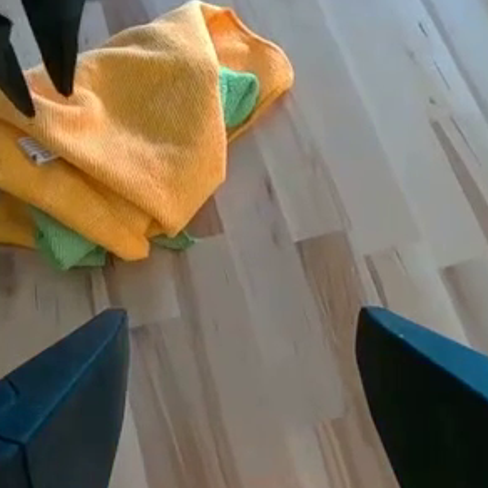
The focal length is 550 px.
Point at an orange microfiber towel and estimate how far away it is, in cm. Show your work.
Position in the image: (134, 134)
Opposite edges: (95, 51), (166, 235)
Size in pixels = sqrt((166 - 95)**2 + (235 - 51)**2) = 197 px
Physical size ~ 13.4 cm
Distance from the camera = focal length * physical size / size in pixels = 550 * 13.4 / 197 = 37.4 cm
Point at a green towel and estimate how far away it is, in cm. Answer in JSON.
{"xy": [67, 251], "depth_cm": 33.4}
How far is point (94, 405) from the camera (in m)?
0.08
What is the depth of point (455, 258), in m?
0.38
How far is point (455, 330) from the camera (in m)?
0.36
